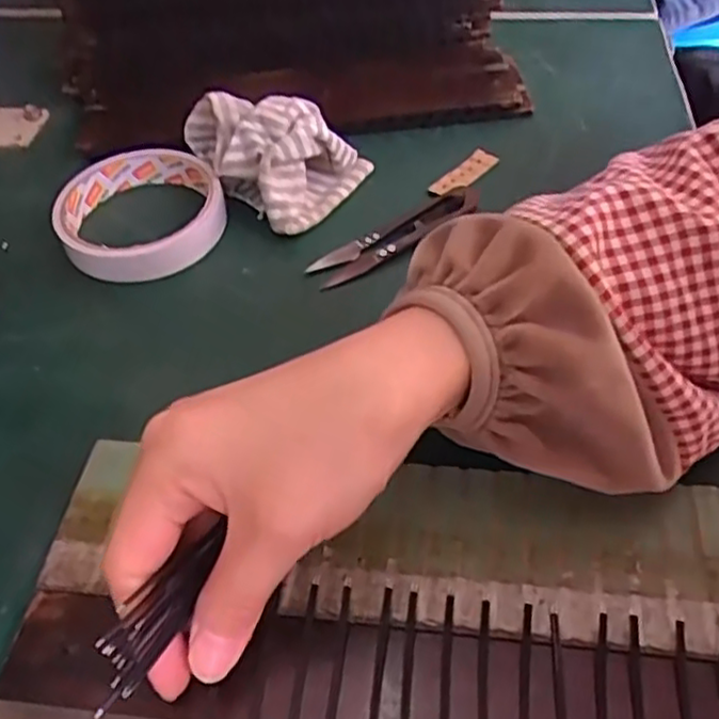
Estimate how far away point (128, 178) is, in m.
0.389
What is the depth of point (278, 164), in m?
0.394
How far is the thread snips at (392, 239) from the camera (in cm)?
38.2
